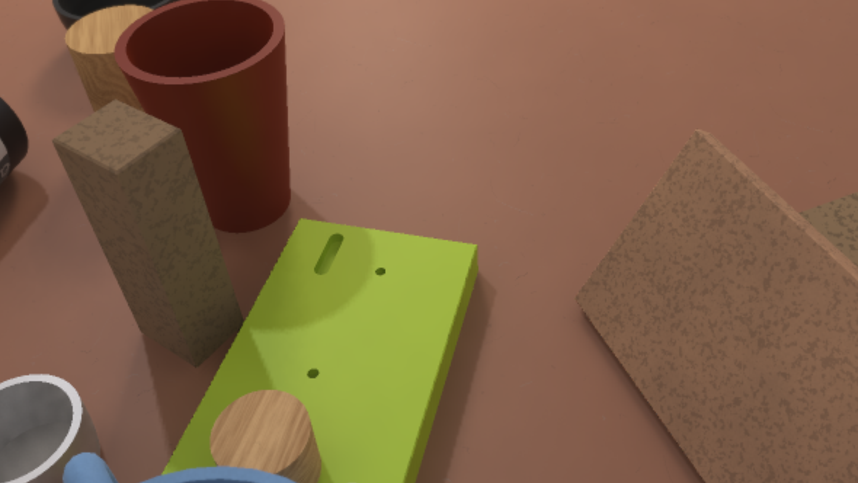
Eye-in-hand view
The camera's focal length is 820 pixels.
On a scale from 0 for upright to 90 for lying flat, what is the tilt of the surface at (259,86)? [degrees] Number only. 8
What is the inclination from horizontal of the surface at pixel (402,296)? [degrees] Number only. 0
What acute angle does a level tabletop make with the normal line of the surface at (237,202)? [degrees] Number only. 8
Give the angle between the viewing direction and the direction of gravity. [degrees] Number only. 45
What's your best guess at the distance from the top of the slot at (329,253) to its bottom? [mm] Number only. 4
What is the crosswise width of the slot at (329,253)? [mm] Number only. 6
